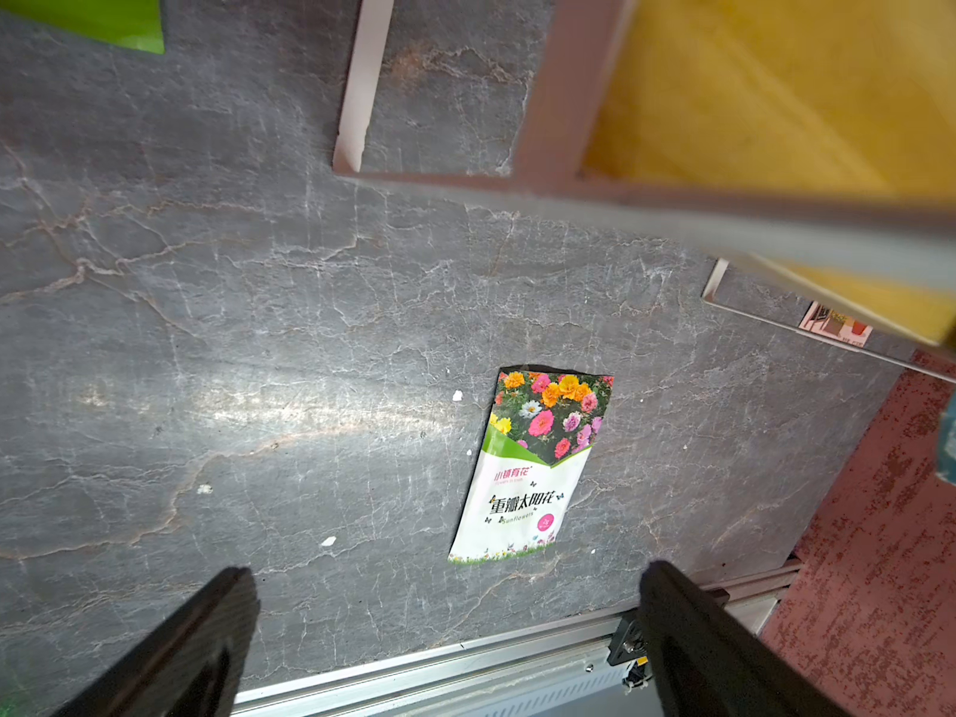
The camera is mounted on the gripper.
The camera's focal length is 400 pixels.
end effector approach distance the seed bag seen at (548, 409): 16.8 cm
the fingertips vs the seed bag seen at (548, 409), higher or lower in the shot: lower
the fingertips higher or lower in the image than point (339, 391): lower
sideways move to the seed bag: right: 7.0 cm
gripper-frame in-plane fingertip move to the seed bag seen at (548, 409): right: 7.0 cm, down: 6.7 cm
